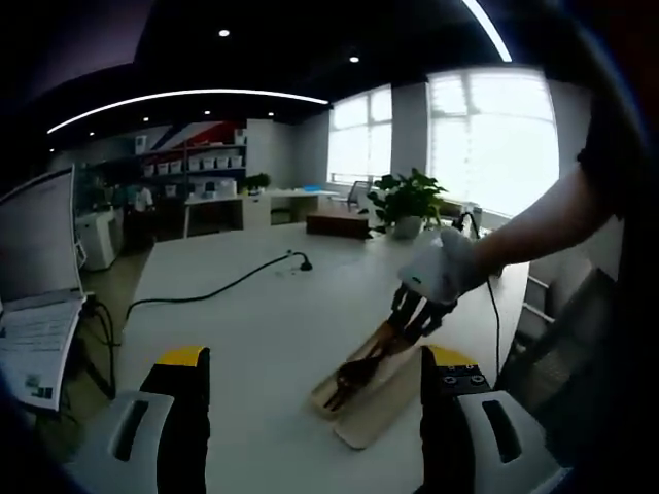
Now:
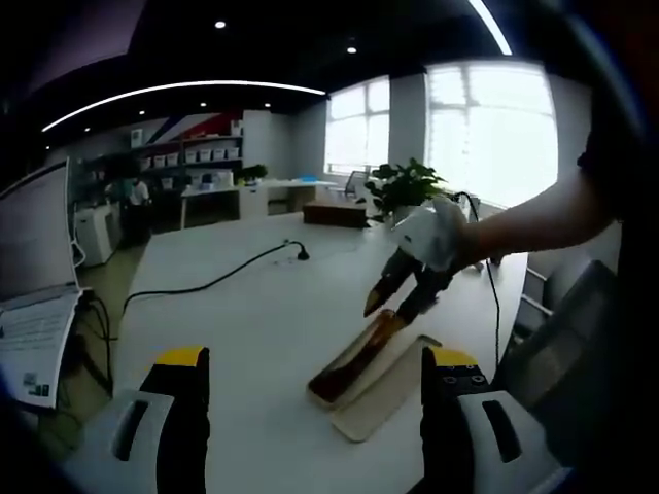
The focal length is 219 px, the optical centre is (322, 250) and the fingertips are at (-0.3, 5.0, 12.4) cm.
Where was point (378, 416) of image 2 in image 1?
[380, 424]
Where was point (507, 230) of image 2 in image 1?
[507, 244]
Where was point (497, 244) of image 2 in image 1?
[498, 259]
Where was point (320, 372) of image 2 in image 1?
[322, 382]
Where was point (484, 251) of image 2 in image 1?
[486, 268]
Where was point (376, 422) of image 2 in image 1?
[377, 430]
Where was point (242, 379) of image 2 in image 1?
[244, 387]
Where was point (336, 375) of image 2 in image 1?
[338, 385]
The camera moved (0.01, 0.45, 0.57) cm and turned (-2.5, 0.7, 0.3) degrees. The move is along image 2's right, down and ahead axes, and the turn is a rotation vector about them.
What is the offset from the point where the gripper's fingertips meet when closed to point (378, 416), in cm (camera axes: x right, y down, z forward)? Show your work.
In image 1: (380, 424)
Lens distortion: too large to triangulate
Depth: about 21.8 cm
Right of the camera: about 7.3 cm
Down from the camera: about 21.9 cm
Offset = (right, down, depth) - fingertips = (7.3, 21.9, 21.8) - (-0.3, 5.0, 12.4) = (7.6, 16.9, 9.4) cm
Between the fingers? no
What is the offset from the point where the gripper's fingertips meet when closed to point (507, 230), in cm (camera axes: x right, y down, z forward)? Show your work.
In image 1: (507, 244)
Lens distortion: too large to triangulate
Depth: about 20.3 cm
Right of the camera: about 23.5 cm
Down from the camera: about -2.6 cm
Offset = (right, down, depth) - fingertips = (23.5, -2.6, 20.3) - (-0.3, 5.0, 12.4) = (23.8, -7.6, 7.9) cm
Between the fingers? no
